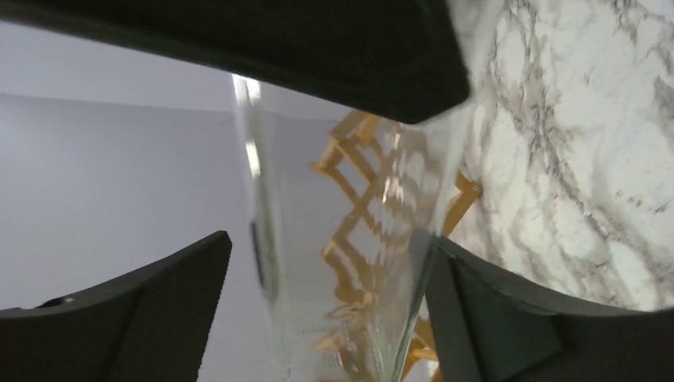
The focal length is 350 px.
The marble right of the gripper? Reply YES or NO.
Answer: YES
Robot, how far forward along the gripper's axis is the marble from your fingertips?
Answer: about 13.0cm
